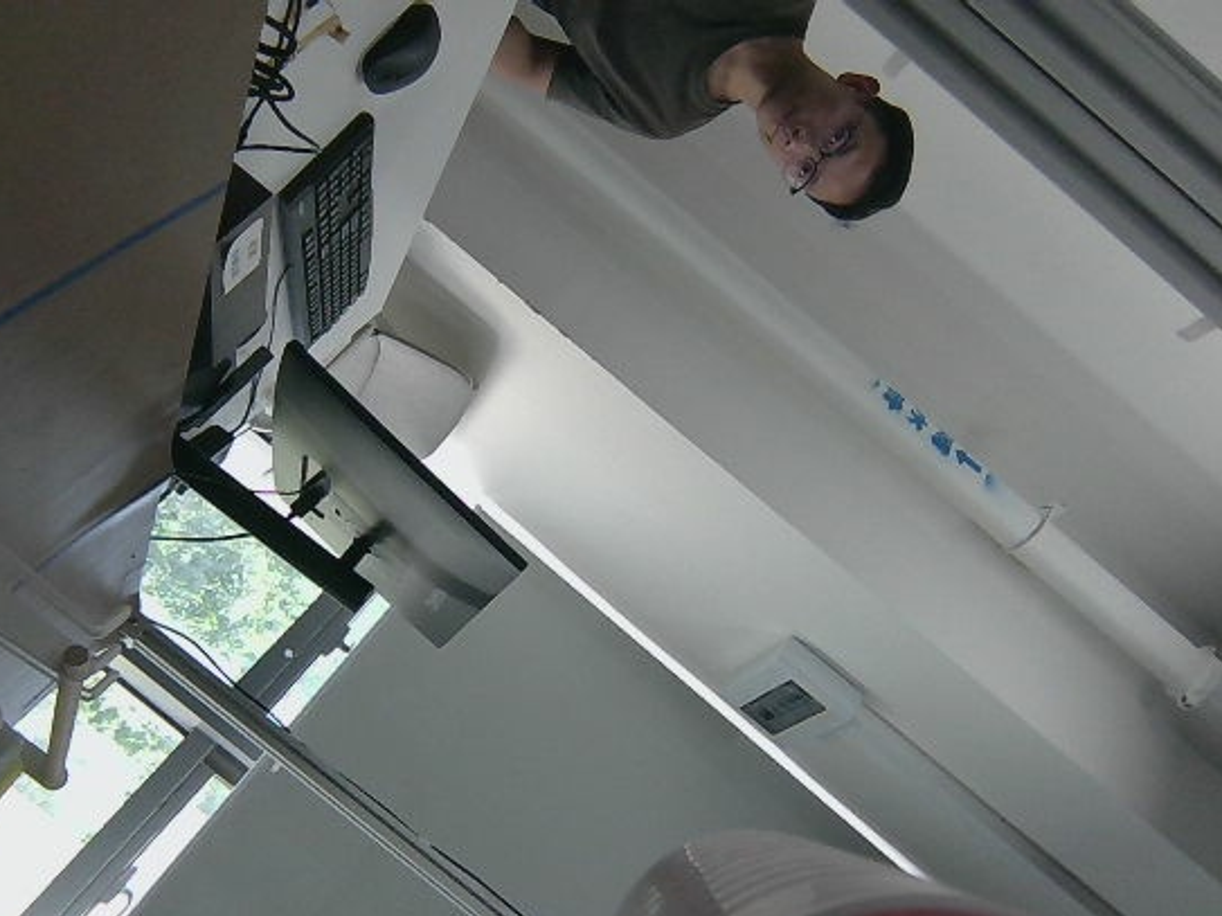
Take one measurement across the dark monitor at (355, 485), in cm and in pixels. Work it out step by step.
Physical size: about 31.2 cm
Opposite edges: (273, 407), (482, 606)
Size in pixels = sqrt((482 - 273)^2 + (606 - 407)^2) = 289 px
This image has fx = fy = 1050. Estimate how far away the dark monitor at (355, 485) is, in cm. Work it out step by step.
Distance = focal length * physical size / size in pixels = 1050 * 31.2 / 289 = 113.4 cm
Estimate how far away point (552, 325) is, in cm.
236.2
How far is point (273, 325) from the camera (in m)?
1.371
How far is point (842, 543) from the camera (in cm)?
240.4
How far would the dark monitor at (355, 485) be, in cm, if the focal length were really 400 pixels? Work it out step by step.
Distance = focal length * physical size / size in pixels = 400 * 31.2 / 289 = 43.2 cm
